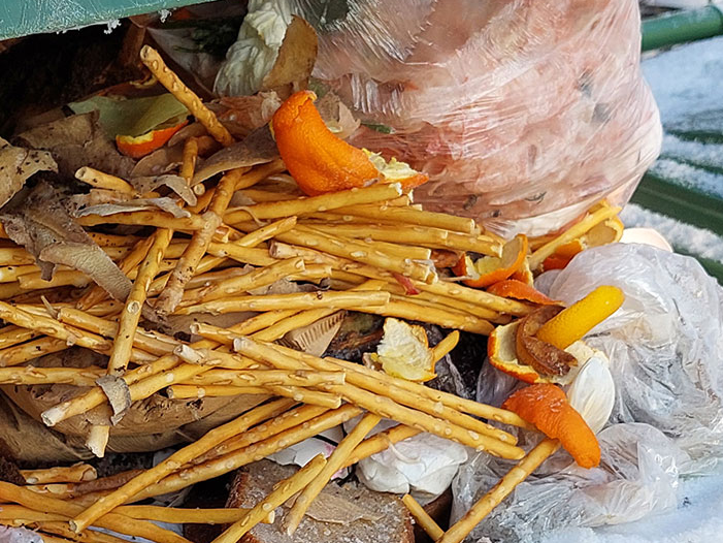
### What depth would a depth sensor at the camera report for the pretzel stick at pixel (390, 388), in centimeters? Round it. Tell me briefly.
Approximately 53 cm.

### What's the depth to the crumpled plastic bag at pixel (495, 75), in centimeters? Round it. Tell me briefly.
About 56 cm from the camera.

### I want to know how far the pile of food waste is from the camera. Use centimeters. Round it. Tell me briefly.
51 cm or so.

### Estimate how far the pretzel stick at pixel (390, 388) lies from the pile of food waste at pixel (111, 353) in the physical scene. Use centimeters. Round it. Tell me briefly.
Estimated: 10 cm.

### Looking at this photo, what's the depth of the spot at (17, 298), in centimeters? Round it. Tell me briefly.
54 cm from the camera.

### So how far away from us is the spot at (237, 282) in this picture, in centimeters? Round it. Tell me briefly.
Maybe 53 cm.

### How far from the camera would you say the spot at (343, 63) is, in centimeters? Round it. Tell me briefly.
The spot at (343, 63) sits about 58 cm away.

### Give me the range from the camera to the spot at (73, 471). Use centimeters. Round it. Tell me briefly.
I'd estimate 53 cm.

